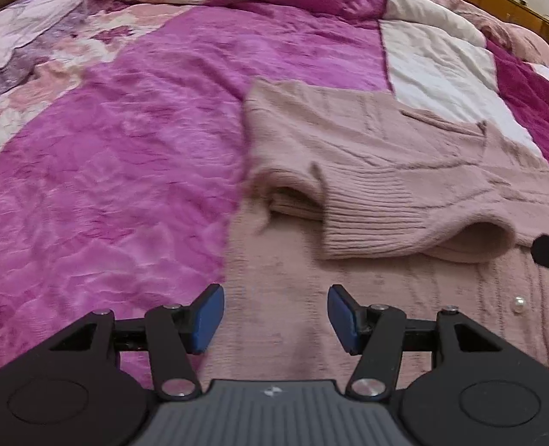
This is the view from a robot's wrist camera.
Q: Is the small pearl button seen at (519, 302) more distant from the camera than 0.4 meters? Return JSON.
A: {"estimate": false}
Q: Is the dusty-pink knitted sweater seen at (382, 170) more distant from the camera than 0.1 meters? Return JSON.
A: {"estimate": true}
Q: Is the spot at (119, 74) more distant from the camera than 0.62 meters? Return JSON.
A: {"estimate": false}
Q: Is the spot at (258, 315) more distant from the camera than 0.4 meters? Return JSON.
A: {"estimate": false}
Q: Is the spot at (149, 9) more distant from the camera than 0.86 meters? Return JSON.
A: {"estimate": false}
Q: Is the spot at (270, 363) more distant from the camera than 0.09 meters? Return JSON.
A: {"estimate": true}
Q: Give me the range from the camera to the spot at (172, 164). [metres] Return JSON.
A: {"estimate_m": 0.253}
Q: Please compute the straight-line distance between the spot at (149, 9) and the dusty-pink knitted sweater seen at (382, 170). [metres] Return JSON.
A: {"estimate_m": 0.638}
